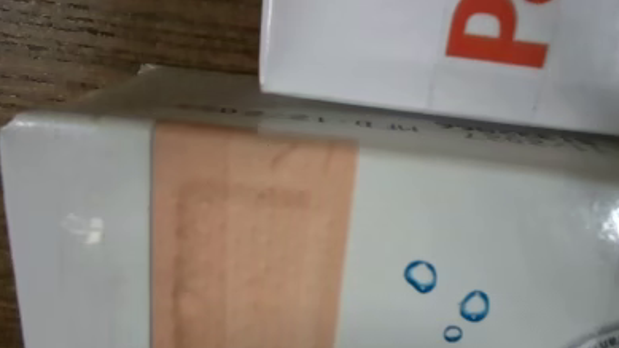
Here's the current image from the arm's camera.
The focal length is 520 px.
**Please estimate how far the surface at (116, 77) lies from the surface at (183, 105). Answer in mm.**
33

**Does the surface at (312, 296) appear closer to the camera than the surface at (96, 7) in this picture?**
Yes

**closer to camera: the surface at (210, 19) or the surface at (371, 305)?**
surface at (371, 305)

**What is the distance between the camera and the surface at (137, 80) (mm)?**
72

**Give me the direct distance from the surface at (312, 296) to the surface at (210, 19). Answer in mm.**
48

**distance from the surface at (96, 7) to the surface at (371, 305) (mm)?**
62

